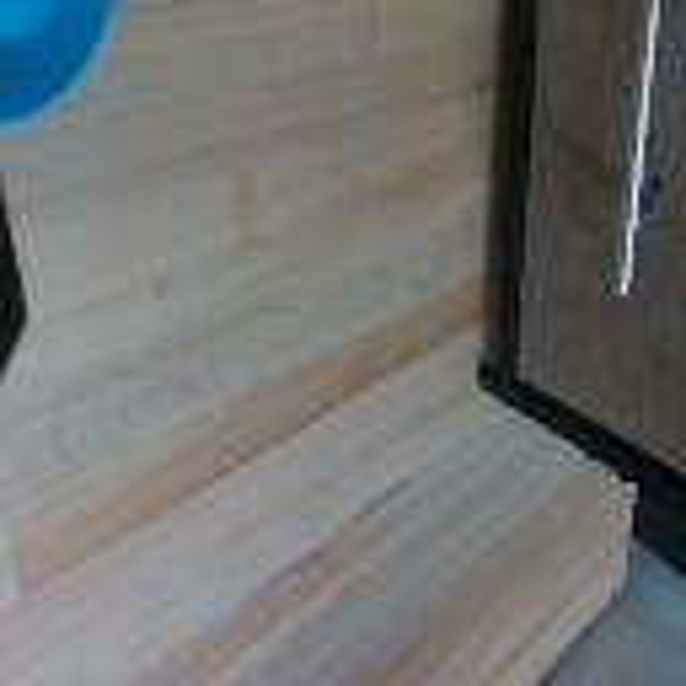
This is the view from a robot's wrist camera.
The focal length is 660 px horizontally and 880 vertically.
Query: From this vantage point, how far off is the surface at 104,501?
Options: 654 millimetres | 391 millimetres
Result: 391 millimetres
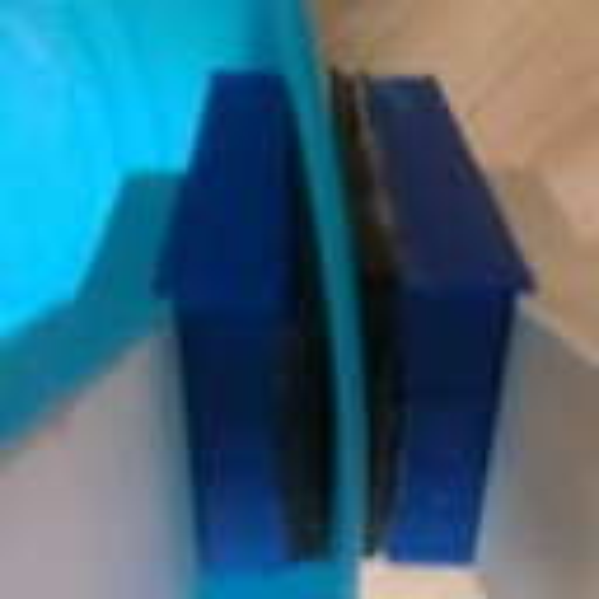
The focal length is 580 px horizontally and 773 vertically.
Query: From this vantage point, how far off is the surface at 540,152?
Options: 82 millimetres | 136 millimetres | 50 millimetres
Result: 136 millimetres
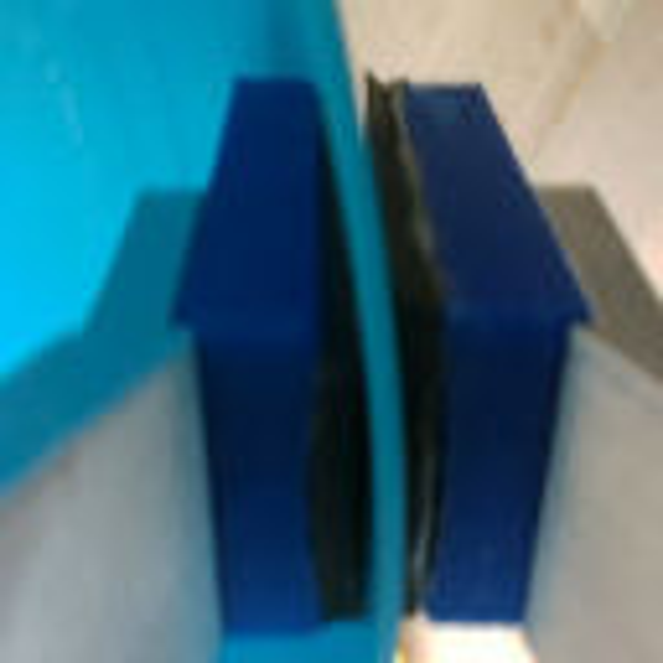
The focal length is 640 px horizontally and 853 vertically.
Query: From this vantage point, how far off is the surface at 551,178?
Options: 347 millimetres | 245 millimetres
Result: 347 millimetres
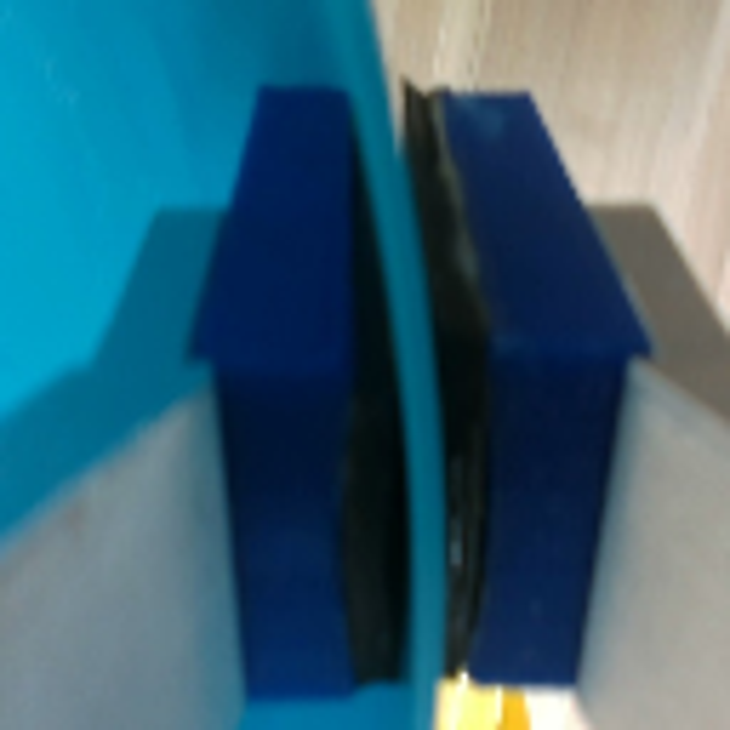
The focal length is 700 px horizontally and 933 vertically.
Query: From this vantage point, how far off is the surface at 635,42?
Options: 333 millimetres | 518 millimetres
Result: 518 millimetres
